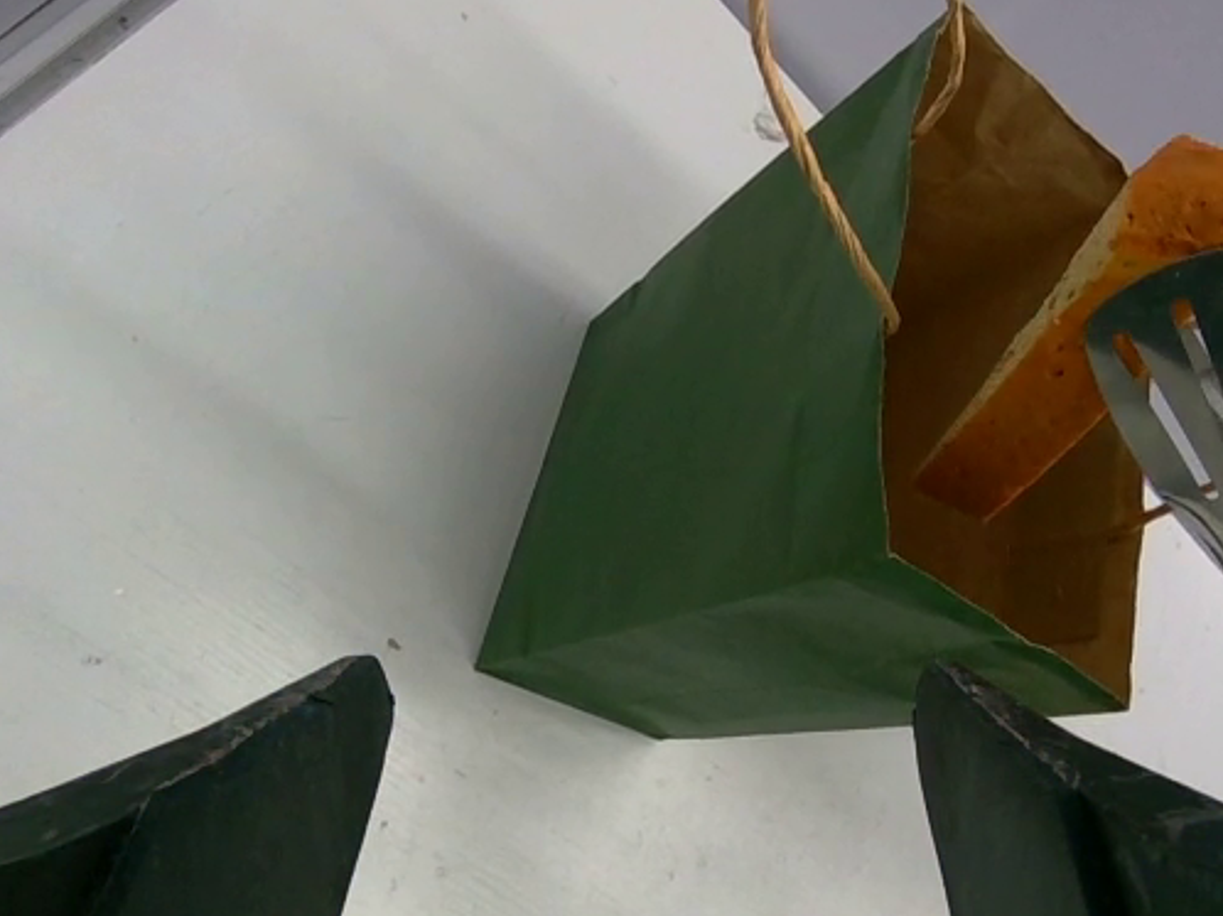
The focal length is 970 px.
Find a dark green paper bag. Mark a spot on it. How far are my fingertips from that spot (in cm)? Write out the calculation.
Where the fingertips would meet: pixel (647, 683), depth ≈ 14.9 cm
Dark green paper bag: pixel (735, 566), depth ≈ 30.0 cm
Forward = object depth - fingertip depth = 30.0 - 14.9 = 15.1 cm
Right of the fingertips ≈ 2.2 cm
Down from the fingertips ≈ -1.9 cm
Total distance = sqrt(forward^2 + right^2 + down^2) = sqrt(15.1^2 + 2.2^2 + (-1.9)^2) = 15.4 cm
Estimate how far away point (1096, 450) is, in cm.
33.6
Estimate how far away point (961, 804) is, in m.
0.12
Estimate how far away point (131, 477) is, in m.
0.40
